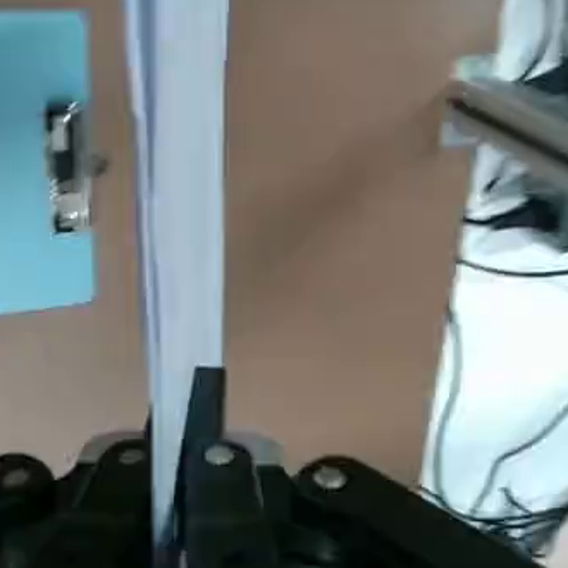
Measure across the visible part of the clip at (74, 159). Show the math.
Actual size ~ 9.4 cm
Edge pixels: (69, 101), (82, 229)
Size in pixels = sqrt((82 - 69)**2 + (229 - 101)**2) = 129 px
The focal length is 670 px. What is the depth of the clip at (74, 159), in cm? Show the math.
Distance from the camera = focal length * actual size / size in pixels = 670 * 9.4 / 129 = 48.8 cm
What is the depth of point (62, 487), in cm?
10.8
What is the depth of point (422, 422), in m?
0.678
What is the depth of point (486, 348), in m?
0.665
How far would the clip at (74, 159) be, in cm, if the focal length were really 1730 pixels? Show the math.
Distance from the camera = focal length * actual size / size in pixels = 1730 * 9.4 / 129 = 126.1 cm
